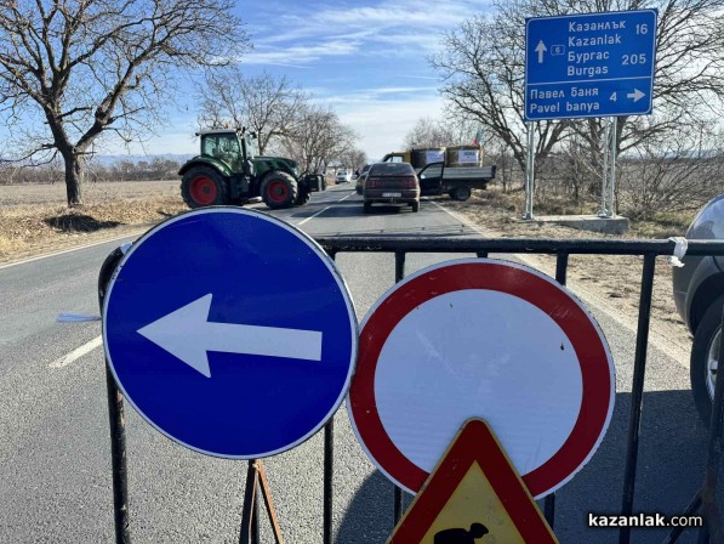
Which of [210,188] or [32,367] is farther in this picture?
[210,188]

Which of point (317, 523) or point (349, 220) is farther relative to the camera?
point (349, 220)

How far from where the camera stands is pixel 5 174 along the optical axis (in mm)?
18375

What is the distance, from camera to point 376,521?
7.90 feet

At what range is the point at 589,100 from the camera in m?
12.1

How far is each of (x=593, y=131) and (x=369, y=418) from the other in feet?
70.6

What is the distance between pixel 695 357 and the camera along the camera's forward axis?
9.57 ft

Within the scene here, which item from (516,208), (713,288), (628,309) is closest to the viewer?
(713,288)

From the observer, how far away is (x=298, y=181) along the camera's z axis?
2115 cm

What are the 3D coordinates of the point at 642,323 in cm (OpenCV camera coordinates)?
(95, 17, 177)

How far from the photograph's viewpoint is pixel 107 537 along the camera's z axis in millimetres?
2323

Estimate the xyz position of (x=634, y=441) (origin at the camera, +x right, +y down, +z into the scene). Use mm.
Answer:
(938, 581, 1791)

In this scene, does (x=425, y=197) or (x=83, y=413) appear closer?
(x=83, y=413)

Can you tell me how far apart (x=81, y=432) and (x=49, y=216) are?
15.6m

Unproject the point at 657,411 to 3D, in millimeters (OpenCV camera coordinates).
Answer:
(1925, 903, 3391)

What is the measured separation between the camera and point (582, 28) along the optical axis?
12029 mm

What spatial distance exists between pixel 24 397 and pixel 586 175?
20.2 m

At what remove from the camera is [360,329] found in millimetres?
1631

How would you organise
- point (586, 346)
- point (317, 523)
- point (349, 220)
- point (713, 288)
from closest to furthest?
point (586, 346) < point (317, 523) < point (713, 288) < point (349, 220)

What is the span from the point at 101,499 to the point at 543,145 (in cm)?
3001

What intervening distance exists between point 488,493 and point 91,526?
6.17 feet

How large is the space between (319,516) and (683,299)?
8.80 feet

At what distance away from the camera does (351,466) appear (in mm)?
2914
